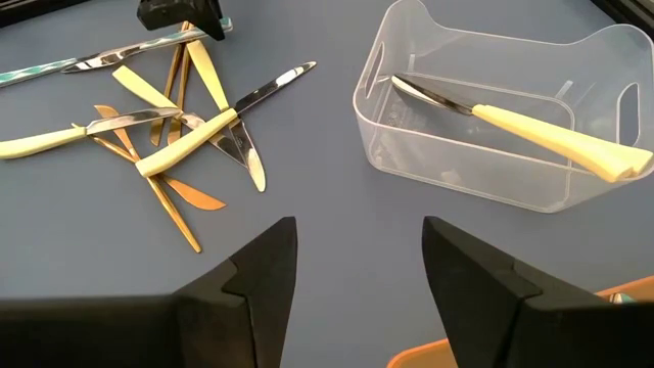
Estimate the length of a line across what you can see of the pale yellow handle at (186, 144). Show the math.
Physical size ≈ 10.8 cm
Edges: (140, 173), (236, 115)
Apparent size = √((236 − 140)² + (173 − 115)²) = 112 px
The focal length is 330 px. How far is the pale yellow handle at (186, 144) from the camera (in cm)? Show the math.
Depth = focal length × physical size ÷ apparent size = 330 × 10.8 ÷ 112 = 31.8 cm
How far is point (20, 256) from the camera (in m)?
0.311
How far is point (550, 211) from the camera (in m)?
0.270
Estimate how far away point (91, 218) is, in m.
0.319
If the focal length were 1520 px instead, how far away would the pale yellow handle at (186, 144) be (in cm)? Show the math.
Depth = focal length × physical size ÷ apparent size = 1520 × 10.8 ÷ 112 = 146.6 cm
